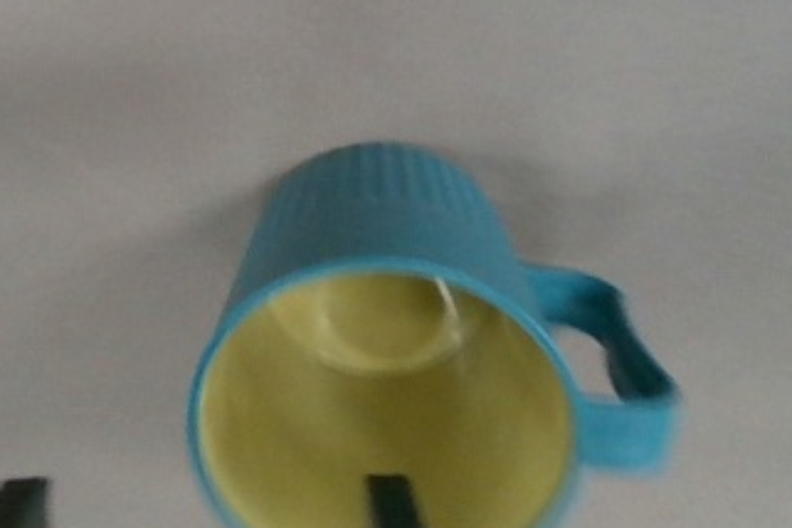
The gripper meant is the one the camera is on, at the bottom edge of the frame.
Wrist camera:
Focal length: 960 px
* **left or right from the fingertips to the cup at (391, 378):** right
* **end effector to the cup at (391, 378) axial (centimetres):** 11.9
